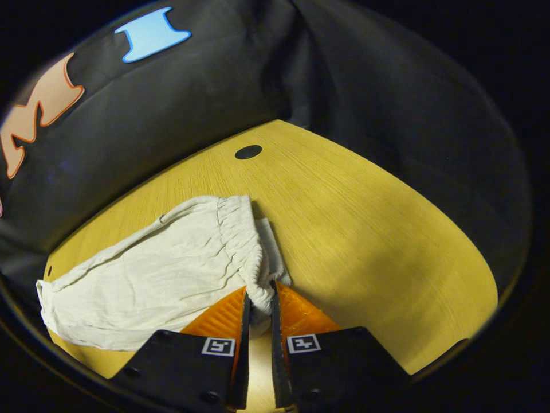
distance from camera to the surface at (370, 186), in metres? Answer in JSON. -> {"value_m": 0.227}
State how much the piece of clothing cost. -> I can't tell what the clothing cost from a photo.
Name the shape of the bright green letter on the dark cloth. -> There's no bright green letter there; the one at the top is blue and shaped like an I.
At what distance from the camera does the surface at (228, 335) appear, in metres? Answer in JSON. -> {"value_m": 0.069}
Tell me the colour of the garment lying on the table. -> The garment is off-white.
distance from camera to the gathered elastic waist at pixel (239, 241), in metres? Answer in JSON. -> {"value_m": 0.172}
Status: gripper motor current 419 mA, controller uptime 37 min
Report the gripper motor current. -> 419 mA
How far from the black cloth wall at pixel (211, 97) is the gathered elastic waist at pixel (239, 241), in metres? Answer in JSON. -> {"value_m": 0.385}
